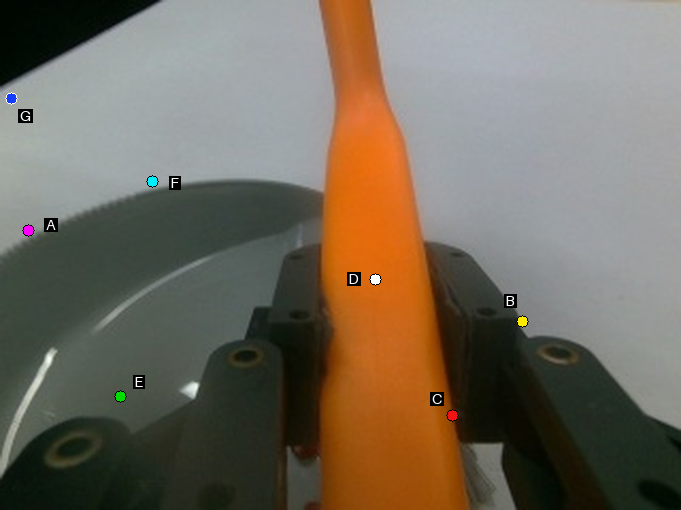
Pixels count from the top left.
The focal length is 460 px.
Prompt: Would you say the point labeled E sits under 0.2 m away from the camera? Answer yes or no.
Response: Yes

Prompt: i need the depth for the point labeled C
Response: 0.076 m

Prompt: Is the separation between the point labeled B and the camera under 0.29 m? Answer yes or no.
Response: Yes

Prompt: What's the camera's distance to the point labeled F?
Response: 0.249 m

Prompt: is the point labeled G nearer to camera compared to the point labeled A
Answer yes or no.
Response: No

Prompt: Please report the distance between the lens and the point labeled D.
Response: 0.091 m

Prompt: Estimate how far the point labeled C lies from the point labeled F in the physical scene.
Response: 0.221 m

